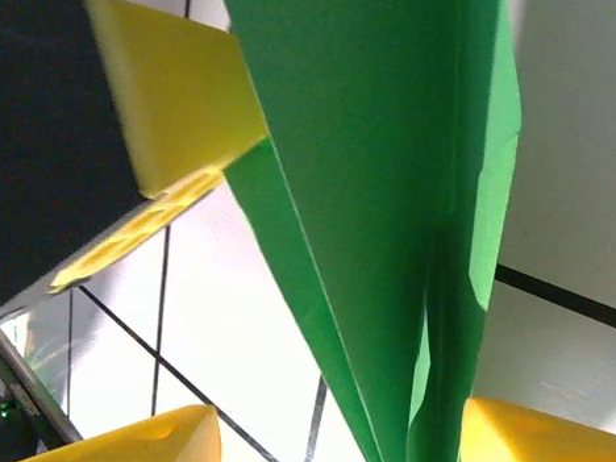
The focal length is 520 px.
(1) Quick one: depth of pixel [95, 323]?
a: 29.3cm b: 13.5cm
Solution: a
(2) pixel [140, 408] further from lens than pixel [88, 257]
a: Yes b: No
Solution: a
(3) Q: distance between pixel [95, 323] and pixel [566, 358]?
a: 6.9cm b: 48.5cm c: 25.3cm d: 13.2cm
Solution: c
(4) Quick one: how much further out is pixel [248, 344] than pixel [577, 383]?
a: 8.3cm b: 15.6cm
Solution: a
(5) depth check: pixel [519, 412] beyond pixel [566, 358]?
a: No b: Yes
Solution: a
